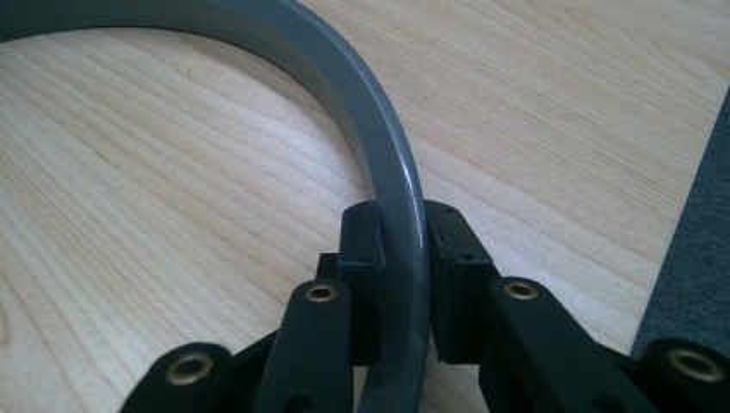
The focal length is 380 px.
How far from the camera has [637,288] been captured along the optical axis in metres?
0.113

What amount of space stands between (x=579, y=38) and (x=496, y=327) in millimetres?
157

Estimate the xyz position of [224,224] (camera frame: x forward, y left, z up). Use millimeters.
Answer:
(121, 45, -6)

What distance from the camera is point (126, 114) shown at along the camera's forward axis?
5.62 inches

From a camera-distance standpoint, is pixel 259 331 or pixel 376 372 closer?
pixel 376 372

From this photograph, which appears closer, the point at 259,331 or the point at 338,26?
the point at 259,331

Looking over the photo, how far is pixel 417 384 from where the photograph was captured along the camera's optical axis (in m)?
0.076

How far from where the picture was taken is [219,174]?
130 mm

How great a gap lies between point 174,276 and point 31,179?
6.7 cm

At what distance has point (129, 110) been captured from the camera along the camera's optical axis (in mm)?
144

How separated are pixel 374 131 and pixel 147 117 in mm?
98

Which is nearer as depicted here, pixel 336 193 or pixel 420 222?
pixel 420 222

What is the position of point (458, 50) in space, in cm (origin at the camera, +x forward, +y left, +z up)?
(16.1, -4.1, 6.7)

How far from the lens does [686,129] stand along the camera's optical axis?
141 millimetres

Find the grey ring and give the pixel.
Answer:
(345,78)

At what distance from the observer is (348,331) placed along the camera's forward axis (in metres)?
0.057

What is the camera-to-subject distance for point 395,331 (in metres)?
0.080

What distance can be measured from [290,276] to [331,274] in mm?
38
